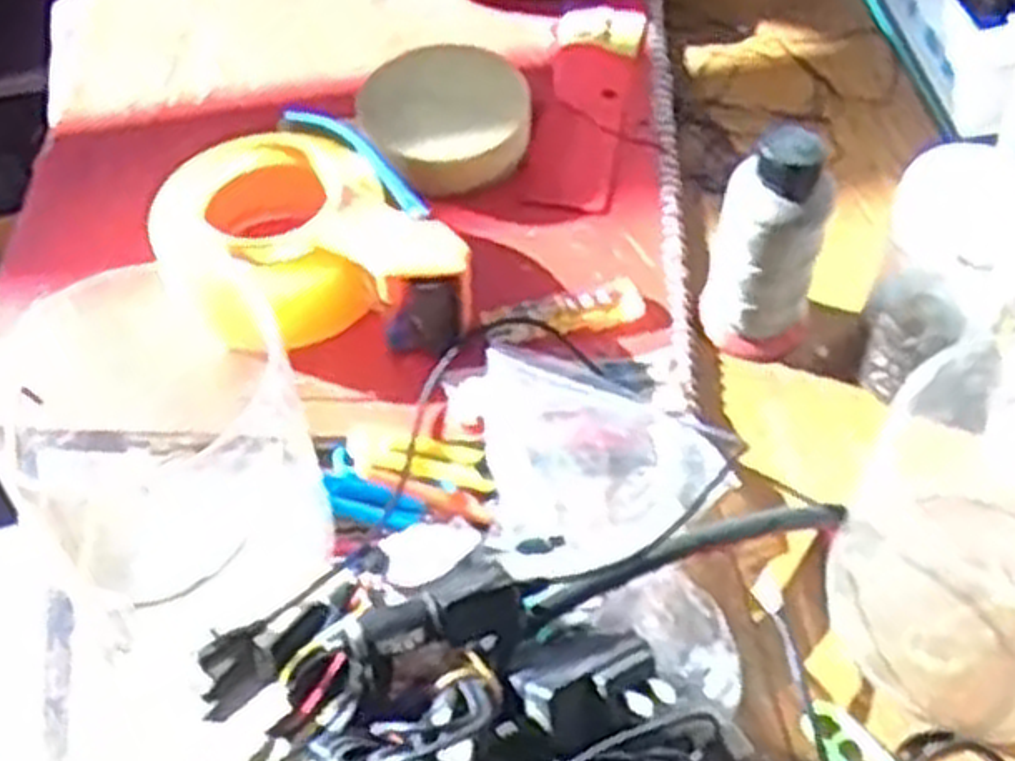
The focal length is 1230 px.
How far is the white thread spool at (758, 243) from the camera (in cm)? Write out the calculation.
Opposite edges: (794, 123), (741, 358)
True span ≈ 11.9 cm
Span in the image = √((794 - 741)² + (358 - 123)²) = 241 px
Distance from the camera = focal length · true span / span in the image = 1230 · 11.9 / 241 = 60.7 cm
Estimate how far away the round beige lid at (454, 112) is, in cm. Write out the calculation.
Opposite edges: (355, 119), (531, 119)
True span ≈ 10.4 cm
Span in the image = 531 - 355 = 176 px
Distance from the camera = focal length · true span / span in the image = 1230 · 10.4 / 176 = 72.7 cm
